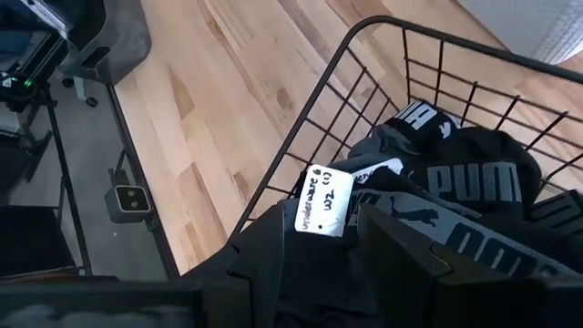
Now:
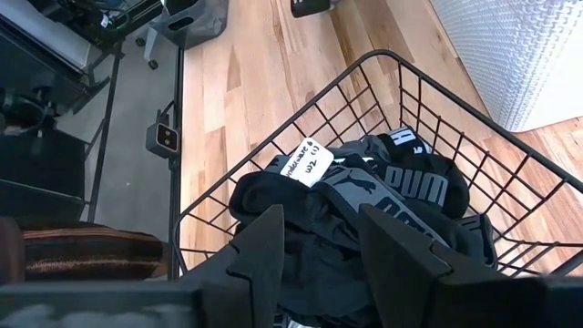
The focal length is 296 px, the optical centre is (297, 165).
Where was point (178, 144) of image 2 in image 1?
[149, 200]
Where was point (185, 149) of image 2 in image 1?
[159, 203]
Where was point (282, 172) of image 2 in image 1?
[297, 224]
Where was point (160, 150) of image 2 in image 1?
[130, 217]
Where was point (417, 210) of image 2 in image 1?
[505, 228]
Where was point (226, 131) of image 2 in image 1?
[198, 168]
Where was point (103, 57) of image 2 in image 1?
[34, 112]
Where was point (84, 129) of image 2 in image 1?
[46, 194]
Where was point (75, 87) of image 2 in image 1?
[17, 154]
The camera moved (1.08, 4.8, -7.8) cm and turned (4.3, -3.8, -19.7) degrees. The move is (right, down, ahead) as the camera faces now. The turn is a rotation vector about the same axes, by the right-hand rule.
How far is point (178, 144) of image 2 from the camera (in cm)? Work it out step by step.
Match in image 1: (149, 200)
Lens distortion: small
Corrected for the turn = (149, 200) rotated by (-4.3, 3.8, 19.7) degrees = (165, 173)
Disparity in y = 173 - 144 = 29 px
Pixels from centre = 173 - 165 = 8 px
Depth = (focal length · move down - pixels from centre · move ahead) / disparity = (296 · 4.8 - 8 · (-7.8)) / 29 = (1420.8 - (-62.4)) / 29 = 1483.2 / 29 = 51.1 cm
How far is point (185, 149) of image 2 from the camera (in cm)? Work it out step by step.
Match in image 1: (159, 203)
Lens distortion: small
Corrected for the turn = (159, 203) rotated by (-4.3, 3.8, 19.7) degrees = (173, 179)
Disparity in y = 179 - 149 = 30 px
Pixels from centre = 179 - 165 = 14 px
Depth = (focal length · move down - pixels from centre · move ahead) / disparity = (296 · 4.8 - 14 · (-7.8)) / 30 = (1420.8 - (-109.2)) / 30 = 1530 / 30 = 51.0 cm
